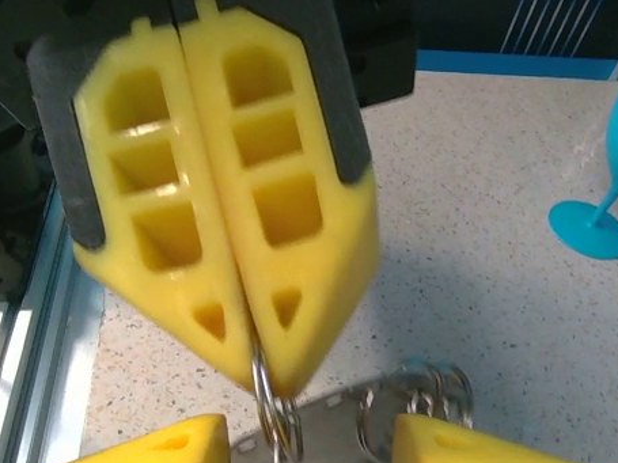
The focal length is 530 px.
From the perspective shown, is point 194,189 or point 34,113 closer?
point 194,189

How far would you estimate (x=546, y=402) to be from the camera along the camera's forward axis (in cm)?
36.2

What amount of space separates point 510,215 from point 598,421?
0.200 meters

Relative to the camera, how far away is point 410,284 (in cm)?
42.2

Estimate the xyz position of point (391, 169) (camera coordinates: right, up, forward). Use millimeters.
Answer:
(80, 61, 521)

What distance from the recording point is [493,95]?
0.646m

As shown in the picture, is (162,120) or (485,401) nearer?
(162,120)

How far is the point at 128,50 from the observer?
0.292ft

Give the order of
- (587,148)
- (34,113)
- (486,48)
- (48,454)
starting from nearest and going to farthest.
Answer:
(34,113), (48,454), (587,148), (486,48)

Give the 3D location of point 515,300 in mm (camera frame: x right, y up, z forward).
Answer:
(165, -55, 424)

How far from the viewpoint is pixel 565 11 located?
2.356 ft

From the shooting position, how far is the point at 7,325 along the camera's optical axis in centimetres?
35.1

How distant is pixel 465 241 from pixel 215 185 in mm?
408

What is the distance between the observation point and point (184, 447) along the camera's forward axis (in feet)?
0.254

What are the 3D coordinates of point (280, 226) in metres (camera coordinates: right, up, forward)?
(-0.005, 0.001, 0.092)

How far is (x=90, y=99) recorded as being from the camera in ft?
0.288

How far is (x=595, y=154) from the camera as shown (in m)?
0.586

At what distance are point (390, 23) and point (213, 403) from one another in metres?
0.268

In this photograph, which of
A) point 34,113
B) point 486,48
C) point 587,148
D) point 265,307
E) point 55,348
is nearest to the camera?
point 265,307

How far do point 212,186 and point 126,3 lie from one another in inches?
1.77

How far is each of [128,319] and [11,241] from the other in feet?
0.366

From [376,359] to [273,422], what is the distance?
0.968ft
